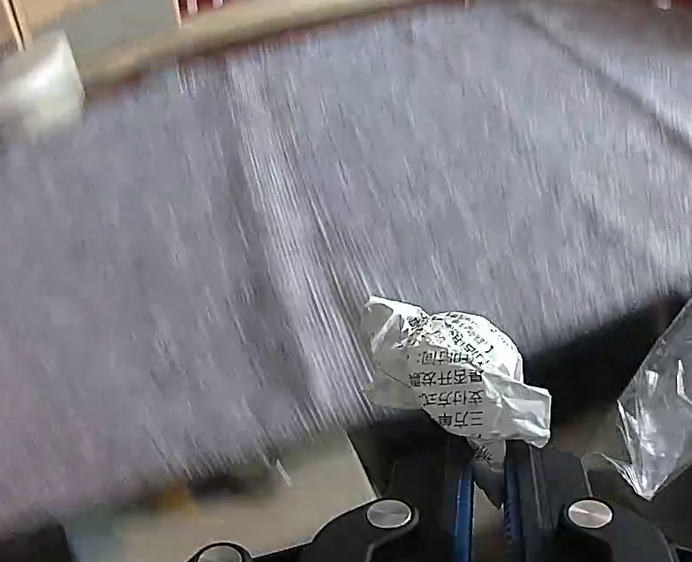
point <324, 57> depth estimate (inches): 18.5
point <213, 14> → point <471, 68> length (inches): 51.0
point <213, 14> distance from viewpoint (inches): 57.2
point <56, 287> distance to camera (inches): 12.8
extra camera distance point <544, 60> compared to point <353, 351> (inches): 6.6
